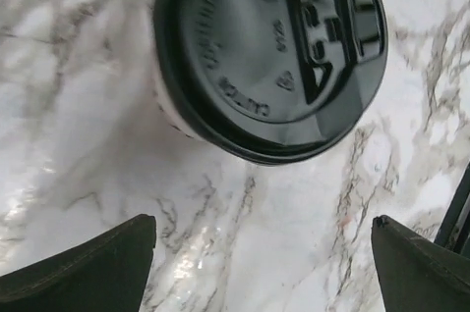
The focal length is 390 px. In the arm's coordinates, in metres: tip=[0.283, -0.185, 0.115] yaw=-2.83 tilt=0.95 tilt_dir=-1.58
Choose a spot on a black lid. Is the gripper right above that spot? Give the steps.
Black lid: at (270, 29)
Spot straight below the gripper: (203, 208)
Error right in the picture ≈ -0.004 m
Error up in the picture ≈ 0.069 m
Picture right, in the arm's axes = (cos(yaw), sin(yaw)) = (cos(-2.83), sin(-2.83)) = (-0.952, -0.307)
Picture up, in the arm's axes = (-sin(yaw), cos(yaw)) = (0.307, -0.952)
Move = error right * picture right + error up * picture up = -0.004 * (-0.952, -0.307) + 0.069 * (0.307, -0.952) = (0.025, -0.064) m
Goal = tip + move = (0.283, -0.185) + (0.025, -0.064) = (0.308, -0.249) m
Distance to move = sqrt(0.025^2 + (-0.064)^2) = 0.069 m
Lined up (within 0.02 m)? 0.069 >= 0.02, so no
